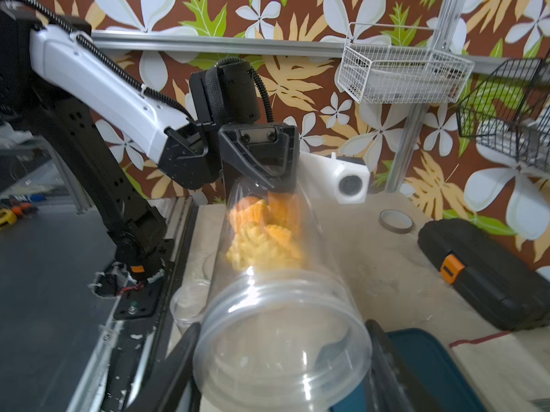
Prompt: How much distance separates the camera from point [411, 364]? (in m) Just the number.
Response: 0.375

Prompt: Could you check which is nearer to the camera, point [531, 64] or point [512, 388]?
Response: point [512, 388]

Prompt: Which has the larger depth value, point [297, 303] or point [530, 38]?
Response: point [530, 38]

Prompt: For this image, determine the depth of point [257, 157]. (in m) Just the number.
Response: 0.187

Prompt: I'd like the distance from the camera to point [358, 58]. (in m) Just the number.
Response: 0.529

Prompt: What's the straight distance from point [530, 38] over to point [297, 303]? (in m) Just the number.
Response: 0.704

